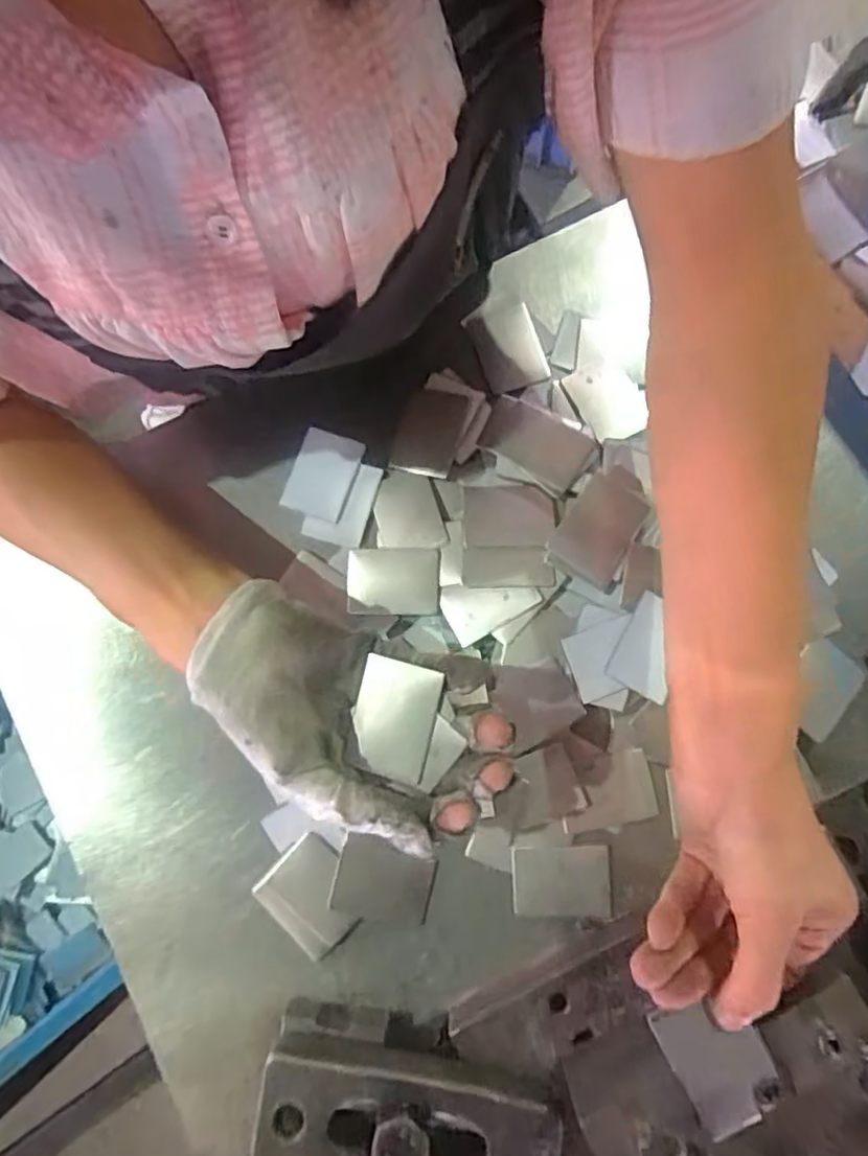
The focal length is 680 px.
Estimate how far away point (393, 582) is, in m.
0.362
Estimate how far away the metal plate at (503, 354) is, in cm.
39.0
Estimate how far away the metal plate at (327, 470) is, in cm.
38.1
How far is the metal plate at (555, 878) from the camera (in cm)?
34.3
